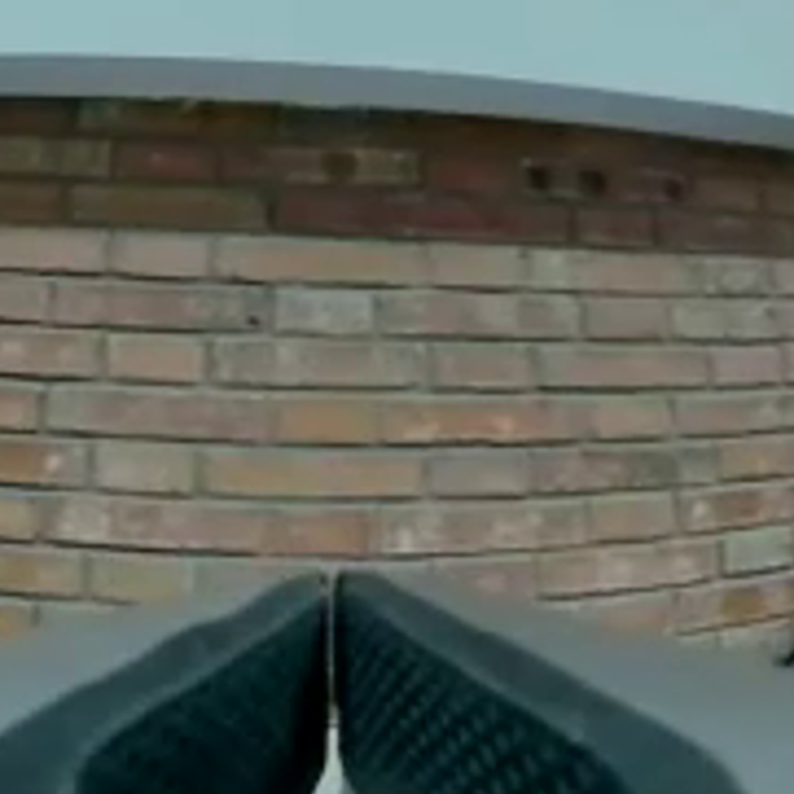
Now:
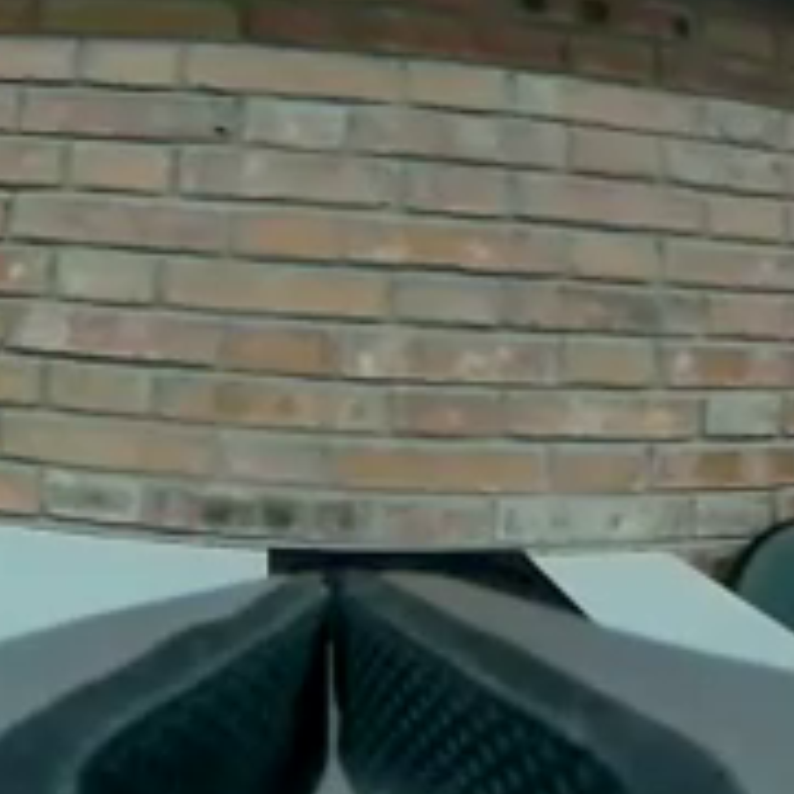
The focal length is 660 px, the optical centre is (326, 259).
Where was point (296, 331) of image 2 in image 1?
[335, 513]
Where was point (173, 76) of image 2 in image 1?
[204, 268]
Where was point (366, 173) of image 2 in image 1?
[394, 355]
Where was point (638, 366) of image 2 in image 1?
[659, 518]
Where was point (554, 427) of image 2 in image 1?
[586, 584]
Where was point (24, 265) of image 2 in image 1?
[61, 457]
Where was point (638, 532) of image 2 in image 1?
hidden
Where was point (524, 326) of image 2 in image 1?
[551, 492]
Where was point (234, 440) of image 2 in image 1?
hidden
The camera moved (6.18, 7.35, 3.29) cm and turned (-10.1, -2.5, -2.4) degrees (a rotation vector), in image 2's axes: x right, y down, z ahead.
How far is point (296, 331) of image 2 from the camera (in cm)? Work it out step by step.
In image 1: (335, 513)
Lens distortion: too large to triangulate
Estimated depth ≈ 67.0 cm
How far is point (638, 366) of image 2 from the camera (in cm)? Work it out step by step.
In image 1: (659, 518)
Lens distortion: too large to triangulate
Estimated depth ≈ 68.5 cm
